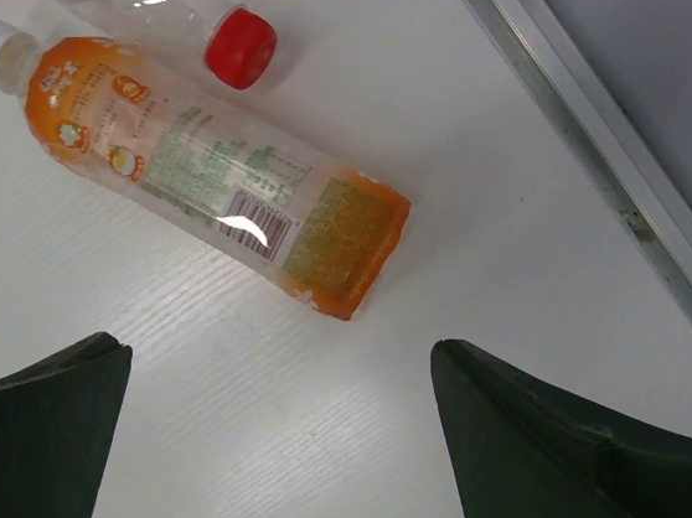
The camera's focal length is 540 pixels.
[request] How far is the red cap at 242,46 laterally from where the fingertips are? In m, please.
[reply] Left 0.017 m.
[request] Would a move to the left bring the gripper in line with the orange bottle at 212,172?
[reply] Yes.
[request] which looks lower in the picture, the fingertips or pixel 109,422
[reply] Pixel 109,422.
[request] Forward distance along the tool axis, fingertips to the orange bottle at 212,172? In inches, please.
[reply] About 3.9 in.
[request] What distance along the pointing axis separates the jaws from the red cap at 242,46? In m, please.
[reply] About 0.149 m.
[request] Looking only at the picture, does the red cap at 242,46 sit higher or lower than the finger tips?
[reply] Higher.
